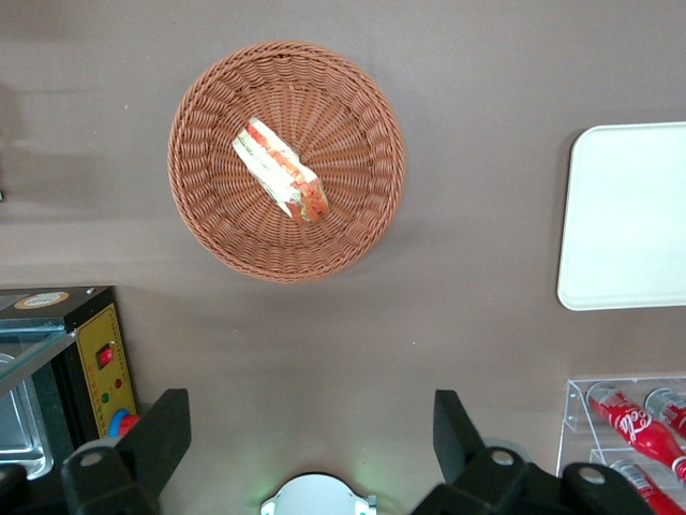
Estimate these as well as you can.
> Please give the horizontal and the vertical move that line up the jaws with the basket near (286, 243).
Needs 6.8cm to the left and 1.0cm up to point at the basket near (286, 243).
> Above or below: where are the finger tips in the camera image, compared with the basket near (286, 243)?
The finger tips appear below the basket near (286, 243) in the camera image.
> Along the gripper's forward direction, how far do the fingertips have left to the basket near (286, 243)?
42.4cm more.
